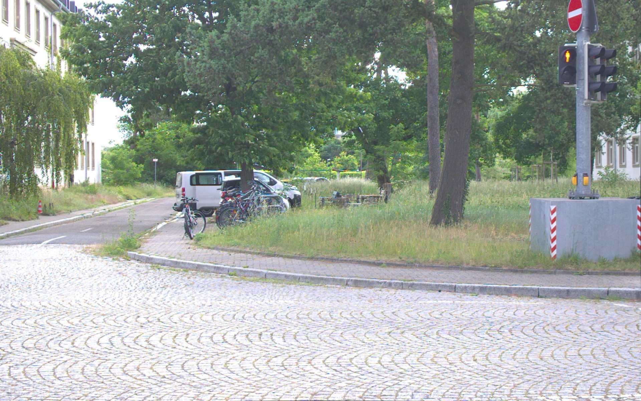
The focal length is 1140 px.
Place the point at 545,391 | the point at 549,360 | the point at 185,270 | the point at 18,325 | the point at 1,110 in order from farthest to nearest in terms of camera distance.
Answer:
the point at 1,110 → the point at 185,270 → the point at 18,325 → the point at 549,360 → the point at 545,391

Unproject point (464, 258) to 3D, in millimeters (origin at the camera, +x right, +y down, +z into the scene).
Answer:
(2319, 972, 18156)

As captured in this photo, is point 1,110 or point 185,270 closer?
point 185,270

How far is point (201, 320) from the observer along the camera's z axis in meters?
12.0

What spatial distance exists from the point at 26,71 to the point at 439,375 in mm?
40849

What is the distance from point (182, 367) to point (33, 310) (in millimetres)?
4420

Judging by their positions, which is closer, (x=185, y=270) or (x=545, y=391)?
(x=545, y=391)

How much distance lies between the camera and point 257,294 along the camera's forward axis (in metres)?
15.2

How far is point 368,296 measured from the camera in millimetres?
14575

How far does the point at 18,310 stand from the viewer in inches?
512

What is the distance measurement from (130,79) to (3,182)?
13306mm

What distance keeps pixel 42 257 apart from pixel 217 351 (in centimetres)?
1309

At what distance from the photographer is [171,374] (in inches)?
349

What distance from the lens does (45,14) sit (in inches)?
2541

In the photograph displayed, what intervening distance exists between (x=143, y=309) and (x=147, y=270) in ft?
21.0

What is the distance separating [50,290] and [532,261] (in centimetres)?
724

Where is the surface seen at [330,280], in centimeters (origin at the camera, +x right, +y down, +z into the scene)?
(19, 126, 1732)

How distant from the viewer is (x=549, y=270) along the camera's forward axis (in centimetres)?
1715

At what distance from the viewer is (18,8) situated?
5727 cm

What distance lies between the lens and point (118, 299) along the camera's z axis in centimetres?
1453

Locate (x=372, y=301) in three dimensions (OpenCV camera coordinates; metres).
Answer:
(0.67, 1.28, 14.07)

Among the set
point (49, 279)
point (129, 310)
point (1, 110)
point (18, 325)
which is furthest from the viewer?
point (1, 110)

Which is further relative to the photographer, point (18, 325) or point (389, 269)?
point (389, 269)
